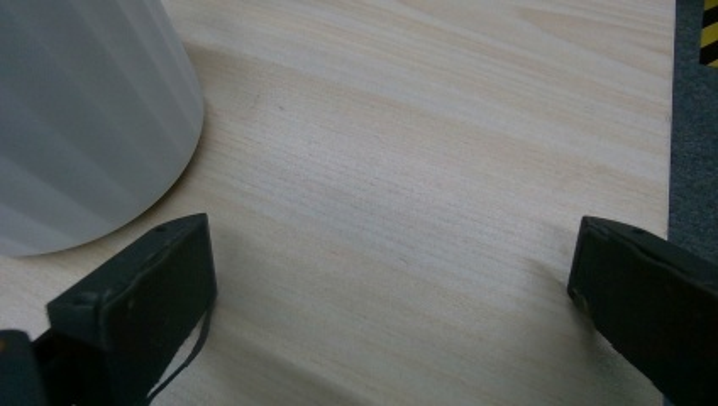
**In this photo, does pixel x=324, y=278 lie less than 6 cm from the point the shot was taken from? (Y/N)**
N

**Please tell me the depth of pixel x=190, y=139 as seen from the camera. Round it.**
11 cm

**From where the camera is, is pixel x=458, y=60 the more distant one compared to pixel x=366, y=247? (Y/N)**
Y

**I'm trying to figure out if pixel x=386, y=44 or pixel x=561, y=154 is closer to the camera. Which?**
Pixel x=561, y=154

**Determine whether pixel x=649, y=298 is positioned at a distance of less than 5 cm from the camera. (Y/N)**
N

